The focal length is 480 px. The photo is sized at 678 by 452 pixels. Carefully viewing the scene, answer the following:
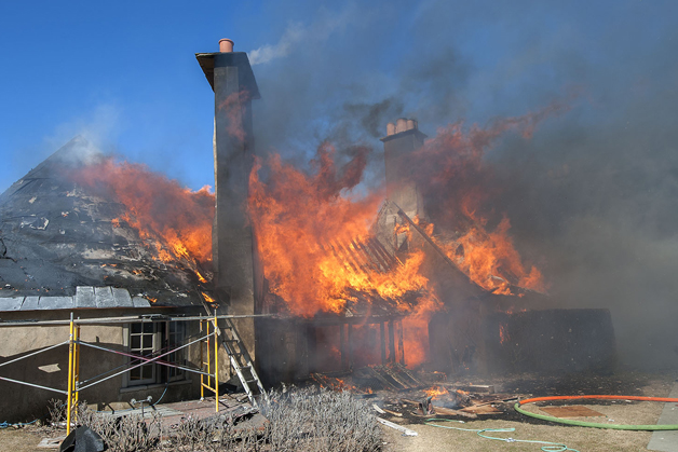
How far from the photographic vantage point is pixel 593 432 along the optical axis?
9194mm

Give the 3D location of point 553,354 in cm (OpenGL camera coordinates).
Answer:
(900, -542, -1969)

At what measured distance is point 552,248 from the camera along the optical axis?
2757 centimetres

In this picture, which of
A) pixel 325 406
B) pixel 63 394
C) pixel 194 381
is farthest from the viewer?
pixel 194 381

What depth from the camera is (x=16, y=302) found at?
10.8 meters

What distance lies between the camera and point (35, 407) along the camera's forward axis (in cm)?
1085

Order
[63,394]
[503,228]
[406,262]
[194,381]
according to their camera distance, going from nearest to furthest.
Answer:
[63,394] → [194,381] → [406,262] → [503,228]

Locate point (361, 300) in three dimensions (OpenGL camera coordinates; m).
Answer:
(0.83, -2.81, -17.76)

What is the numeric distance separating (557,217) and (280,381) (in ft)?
67.2

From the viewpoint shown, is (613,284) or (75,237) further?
(613,284)

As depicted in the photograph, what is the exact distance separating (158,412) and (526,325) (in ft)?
48.8

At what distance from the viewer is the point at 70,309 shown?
1100cm

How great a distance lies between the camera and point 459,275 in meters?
20.8

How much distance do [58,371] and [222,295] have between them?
4.65m

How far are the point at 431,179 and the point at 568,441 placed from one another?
19.4 m

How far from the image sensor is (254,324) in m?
14.3

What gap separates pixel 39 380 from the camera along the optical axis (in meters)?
10.9

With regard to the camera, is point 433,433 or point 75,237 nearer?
point 433,433

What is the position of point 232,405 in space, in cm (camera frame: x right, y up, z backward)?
(-266, -451, -1181)

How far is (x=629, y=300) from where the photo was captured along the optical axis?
1089 inches

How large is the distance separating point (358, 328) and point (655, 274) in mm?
21027

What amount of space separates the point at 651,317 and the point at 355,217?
19.6m

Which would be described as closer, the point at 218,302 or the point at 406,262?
the point at 218,302
